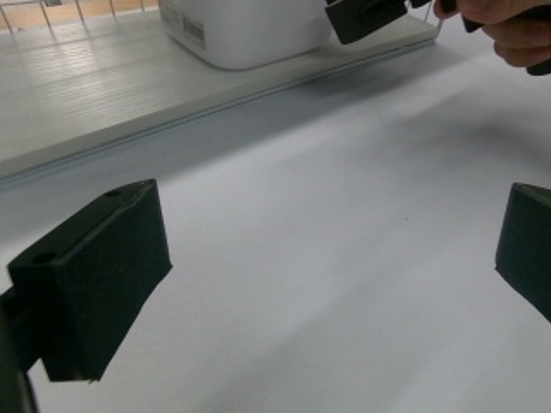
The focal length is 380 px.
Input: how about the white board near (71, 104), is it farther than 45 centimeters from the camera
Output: nope
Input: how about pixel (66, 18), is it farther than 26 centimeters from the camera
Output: yep
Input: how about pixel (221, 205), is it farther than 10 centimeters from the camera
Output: yep
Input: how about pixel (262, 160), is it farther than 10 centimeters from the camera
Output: yep
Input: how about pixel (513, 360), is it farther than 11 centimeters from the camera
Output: yep
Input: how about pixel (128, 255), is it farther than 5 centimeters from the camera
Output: yep
